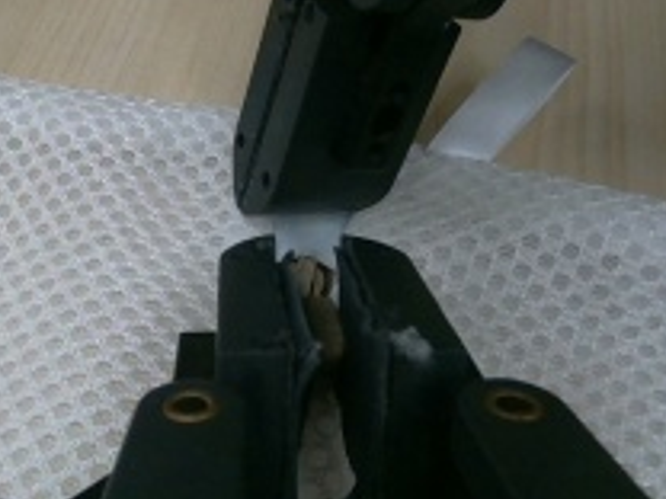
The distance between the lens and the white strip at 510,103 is 130 millimetres.
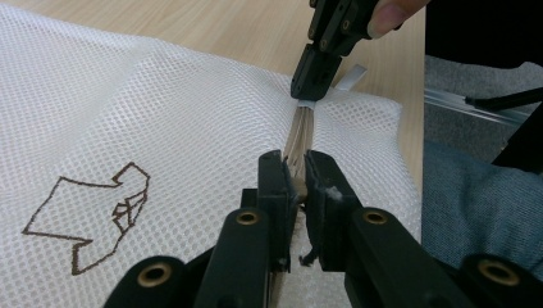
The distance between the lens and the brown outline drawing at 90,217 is 160 millimetres.
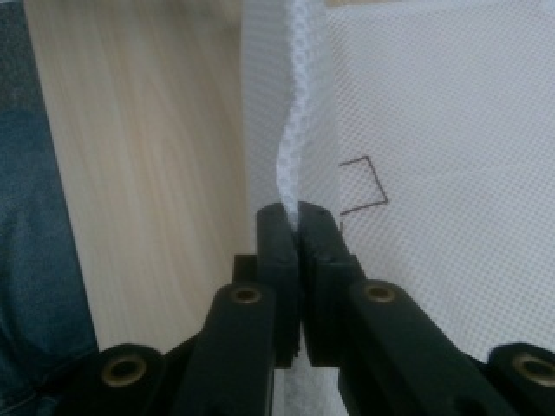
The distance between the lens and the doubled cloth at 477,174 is 247 millimetres.
